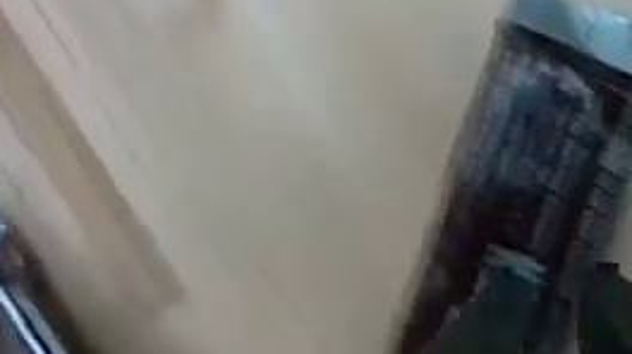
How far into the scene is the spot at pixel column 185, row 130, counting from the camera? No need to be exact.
Approx. 15 cm

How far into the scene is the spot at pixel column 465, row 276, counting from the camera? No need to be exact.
Approx. 13 cm

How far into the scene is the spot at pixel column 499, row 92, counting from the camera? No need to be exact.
Approx. 13 cm

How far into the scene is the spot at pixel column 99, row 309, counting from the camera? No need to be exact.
Approx. 16 cm

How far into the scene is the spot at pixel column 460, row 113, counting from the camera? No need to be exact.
Approx. 14 cm

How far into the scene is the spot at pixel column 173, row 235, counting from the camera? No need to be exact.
Approx. 15 cm

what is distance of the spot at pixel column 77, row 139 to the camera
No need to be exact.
Approx. 16 cm

